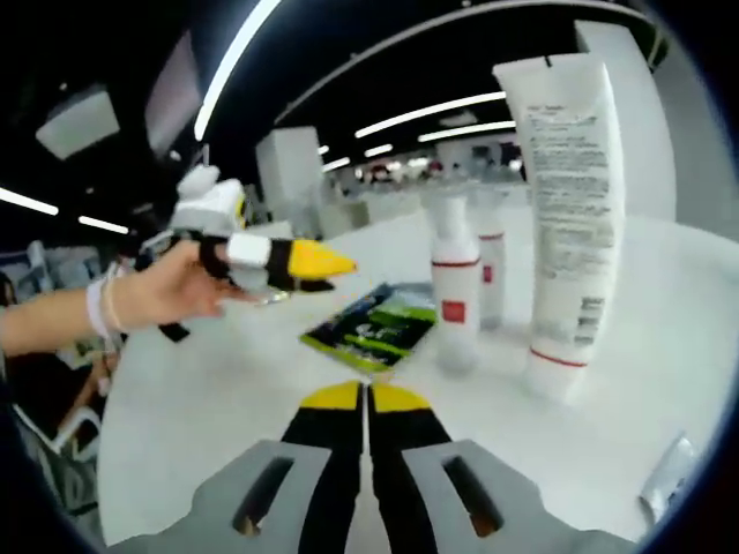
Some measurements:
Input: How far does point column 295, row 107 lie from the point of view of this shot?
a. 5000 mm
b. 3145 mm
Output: b.
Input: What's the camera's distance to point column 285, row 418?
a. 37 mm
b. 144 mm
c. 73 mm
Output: b.
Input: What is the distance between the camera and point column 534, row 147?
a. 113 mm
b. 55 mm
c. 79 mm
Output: c.
